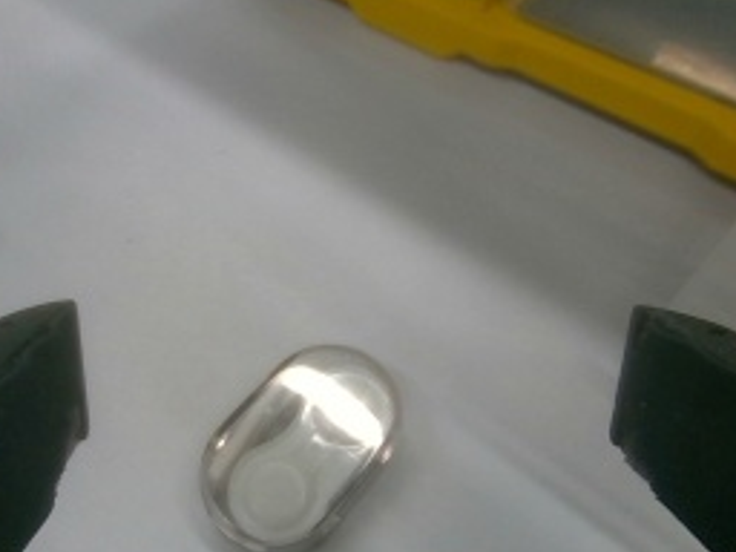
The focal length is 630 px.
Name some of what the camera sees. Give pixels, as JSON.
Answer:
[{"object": "small clear oval case", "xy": [300, 449]}]

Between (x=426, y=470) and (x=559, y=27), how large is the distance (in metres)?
0.183

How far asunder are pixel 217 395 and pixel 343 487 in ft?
0.162

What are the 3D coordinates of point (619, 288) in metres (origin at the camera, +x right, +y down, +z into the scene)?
(0.084, 0.005, 0.224)

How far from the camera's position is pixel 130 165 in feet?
0.819

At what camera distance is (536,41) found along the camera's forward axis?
26.1cm

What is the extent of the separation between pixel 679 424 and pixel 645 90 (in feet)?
0.621

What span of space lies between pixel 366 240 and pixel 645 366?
0.483ft

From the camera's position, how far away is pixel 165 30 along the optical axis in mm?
300

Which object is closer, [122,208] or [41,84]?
[122,208]

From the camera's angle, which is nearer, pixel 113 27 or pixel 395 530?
pixel 395 530

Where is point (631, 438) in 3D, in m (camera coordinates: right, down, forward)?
(0.038, 0.024, 0.096)

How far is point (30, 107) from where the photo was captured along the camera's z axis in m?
0.267

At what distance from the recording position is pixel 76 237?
228mm

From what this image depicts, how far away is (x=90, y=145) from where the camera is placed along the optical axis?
0.255 m

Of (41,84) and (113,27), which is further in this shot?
(113,27)

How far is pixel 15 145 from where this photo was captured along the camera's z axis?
25.4 cm

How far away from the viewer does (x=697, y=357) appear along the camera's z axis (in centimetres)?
8.4
